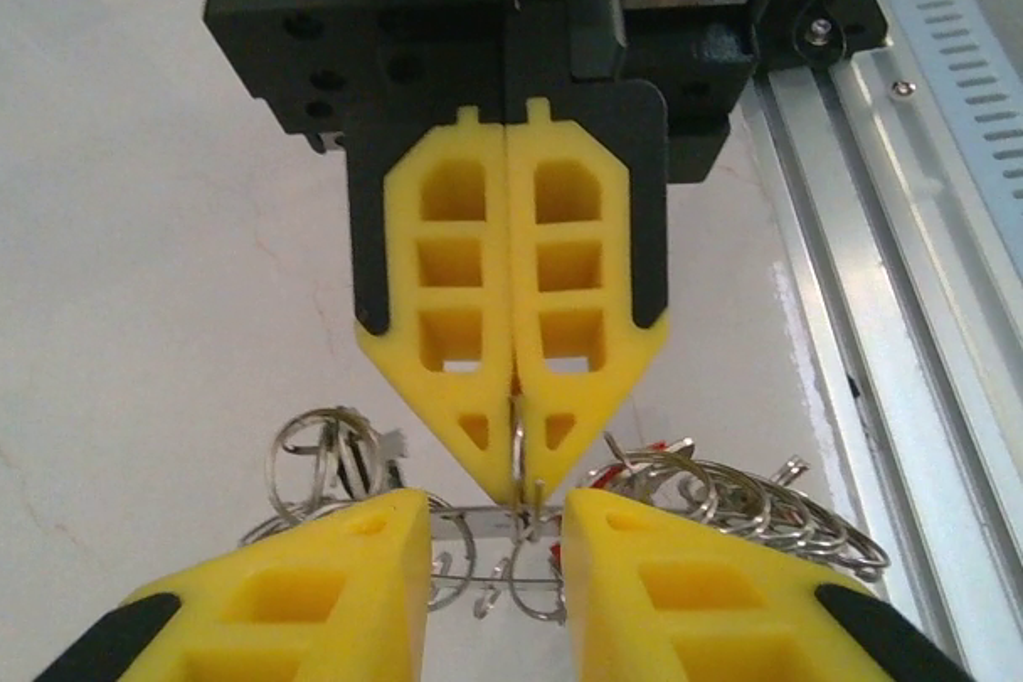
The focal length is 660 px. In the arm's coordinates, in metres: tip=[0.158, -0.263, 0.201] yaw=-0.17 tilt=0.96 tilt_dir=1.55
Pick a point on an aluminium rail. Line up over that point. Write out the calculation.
Aluminium rail: pixel (912, 211)
Spot straight below the gripper: (512, 534)
Error right in the picture ~ 0.155 m
Error up in the picture ~ 0.152 m
Picture right, in the arm's axes = (cos(yaw), sin(yaw)) = (cos(-0.17), sin(-0.17)) = (0.986, -0.169)
Picture up, in the arm's axes = (-sin(yaw), cos(yaw)) = (0.169, 0.986)
Move = error right * picture right + error up * picture up = 0.155 * (0.986, -0.169) + 0.152 * (0.169, 0.986) = (0.179, 0.124) m
Goal = tip + move = (0.158, -0.263) + (0.179, 0.124) = (0.337, -0.139) m
Length of the move = sqrt(0.179**2 + 0.124**2) = 0.218 m
Lined up before the move (within 0.02 m)? 0.218 >= 0.02, so no
